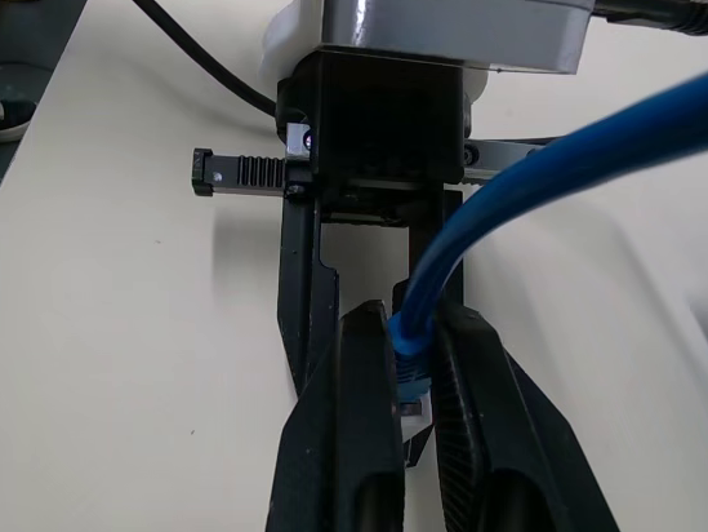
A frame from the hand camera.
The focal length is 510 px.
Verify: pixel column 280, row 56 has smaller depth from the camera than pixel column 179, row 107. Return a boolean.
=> True
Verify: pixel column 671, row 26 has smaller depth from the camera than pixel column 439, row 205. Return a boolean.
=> True
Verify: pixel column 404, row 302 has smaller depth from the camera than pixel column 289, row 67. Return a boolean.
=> True
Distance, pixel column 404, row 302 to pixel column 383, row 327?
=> Approx. 0.5cm.
